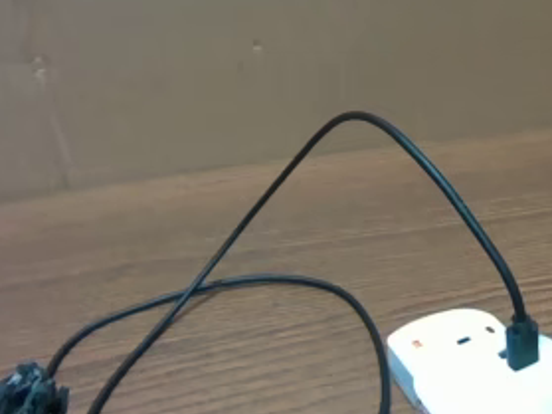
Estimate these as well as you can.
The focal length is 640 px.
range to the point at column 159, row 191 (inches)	24.5
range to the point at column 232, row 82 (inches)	24.2
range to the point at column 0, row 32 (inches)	23.4
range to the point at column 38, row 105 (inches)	24.6
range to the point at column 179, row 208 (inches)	22.9
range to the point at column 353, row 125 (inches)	25.2
